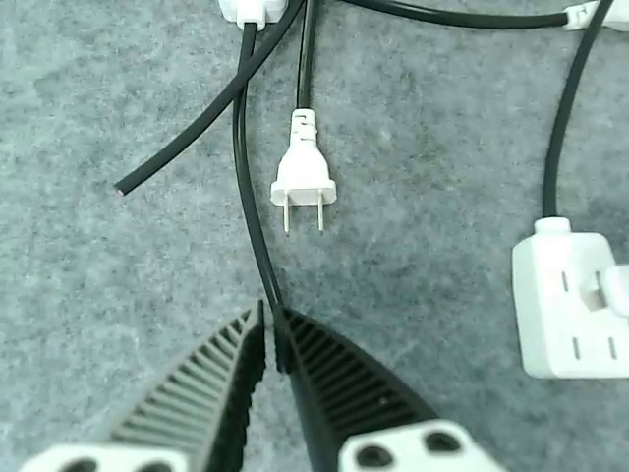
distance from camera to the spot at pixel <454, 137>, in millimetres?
163 mm
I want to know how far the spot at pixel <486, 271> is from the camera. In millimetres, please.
156 mm
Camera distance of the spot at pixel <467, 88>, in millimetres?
167 mm
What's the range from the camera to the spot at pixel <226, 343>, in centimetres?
10.4 cm
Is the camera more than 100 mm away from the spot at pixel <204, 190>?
yes
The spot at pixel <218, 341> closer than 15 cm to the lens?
yes
